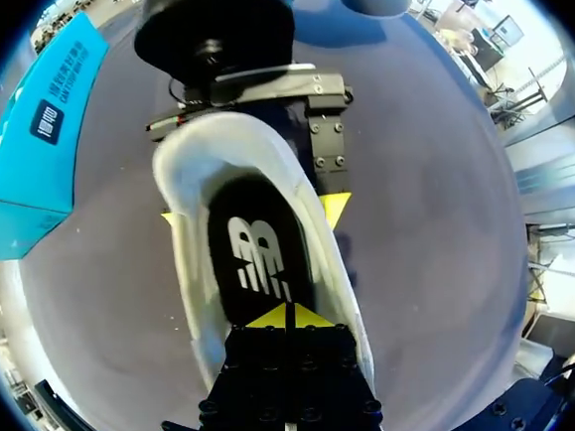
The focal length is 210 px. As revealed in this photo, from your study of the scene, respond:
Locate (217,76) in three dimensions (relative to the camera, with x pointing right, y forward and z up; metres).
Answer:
(-0.040, 0.096, 0.079)

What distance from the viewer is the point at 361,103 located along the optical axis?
185 mm

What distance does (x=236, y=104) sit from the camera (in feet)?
0.335

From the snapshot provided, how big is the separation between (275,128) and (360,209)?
0.103 meters

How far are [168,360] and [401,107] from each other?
0.364 m

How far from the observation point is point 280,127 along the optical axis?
0.177 metres

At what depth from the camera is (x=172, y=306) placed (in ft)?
0.504

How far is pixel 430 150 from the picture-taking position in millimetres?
184

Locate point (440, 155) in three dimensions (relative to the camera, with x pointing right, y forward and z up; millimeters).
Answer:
(171, 184, 70)

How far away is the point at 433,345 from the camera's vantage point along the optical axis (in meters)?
0.159

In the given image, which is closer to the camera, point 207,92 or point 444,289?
point 207,92

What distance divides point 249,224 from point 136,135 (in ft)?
0.567

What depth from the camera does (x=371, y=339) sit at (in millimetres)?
158

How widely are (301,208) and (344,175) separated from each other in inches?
2.01

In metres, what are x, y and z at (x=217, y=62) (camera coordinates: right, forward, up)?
(-0.034, 0.078, 0.075)

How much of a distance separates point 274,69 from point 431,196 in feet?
0.602

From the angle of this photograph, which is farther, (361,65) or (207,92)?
(361,65)

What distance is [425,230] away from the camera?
172 mm

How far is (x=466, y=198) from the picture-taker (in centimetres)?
18.0

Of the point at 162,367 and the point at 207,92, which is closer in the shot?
the point at 207,92

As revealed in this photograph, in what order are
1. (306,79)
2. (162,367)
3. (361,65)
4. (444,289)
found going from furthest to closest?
(361,65)
(444,289)
(162,367)
(306,79)

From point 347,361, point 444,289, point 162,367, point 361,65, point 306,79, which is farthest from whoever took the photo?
point 361,65

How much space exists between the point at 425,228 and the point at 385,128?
0.107 meters
